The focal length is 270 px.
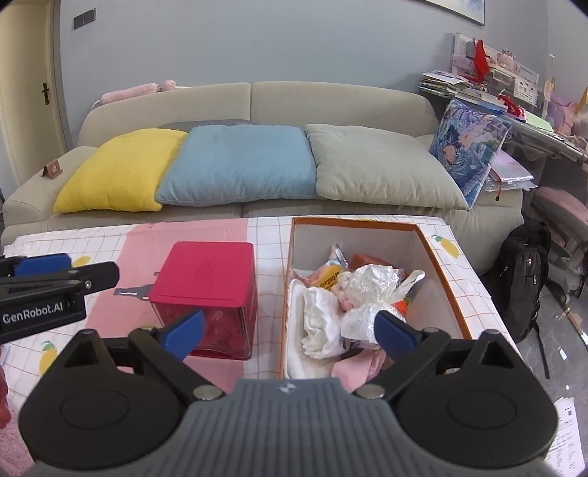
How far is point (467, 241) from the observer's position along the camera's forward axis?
787mm

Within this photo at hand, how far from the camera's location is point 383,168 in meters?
0.681

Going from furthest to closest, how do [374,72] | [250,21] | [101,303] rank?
[374,72] → [250,21] → [101,303]

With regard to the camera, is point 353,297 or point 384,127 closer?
point 353,297

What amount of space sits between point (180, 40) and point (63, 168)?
88.2cm

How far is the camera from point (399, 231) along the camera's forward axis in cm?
44.6

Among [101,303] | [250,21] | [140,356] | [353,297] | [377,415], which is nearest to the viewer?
[377,415]

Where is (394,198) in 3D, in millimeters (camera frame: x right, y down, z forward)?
(257, -104, 676)

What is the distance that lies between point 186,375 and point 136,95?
5.316 ft

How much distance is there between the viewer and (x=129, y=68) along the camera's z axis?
1.132 metres

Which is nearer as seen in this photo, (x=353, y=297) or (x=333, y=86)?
(x=353, y=297)

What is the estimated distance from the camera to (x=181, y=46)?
1.125 meters

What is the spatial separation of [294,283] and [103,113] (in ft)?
4.885

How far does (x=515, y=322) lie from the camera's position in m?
0.697

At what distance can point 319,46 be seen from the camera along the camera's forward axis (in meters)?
1.202

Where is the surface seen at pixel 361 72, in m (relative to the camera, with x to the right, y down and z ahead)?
(0.373, -0.916, 1.294)

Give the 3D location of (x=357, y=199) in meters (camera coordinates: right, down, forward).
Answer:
(0.157, -0.098, 0.675)

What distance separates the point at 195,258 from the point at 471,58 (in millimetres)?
1811

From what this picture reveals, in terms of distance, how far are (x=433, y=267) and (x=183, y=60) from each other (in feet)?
4.928

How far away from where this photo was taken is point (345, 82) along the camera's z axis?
1.324 meters

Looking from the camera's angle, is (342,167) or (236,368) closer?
(236,368)

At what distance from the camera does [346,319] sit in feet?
1.000

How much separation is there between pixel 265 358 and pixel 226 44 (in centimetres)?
145.8
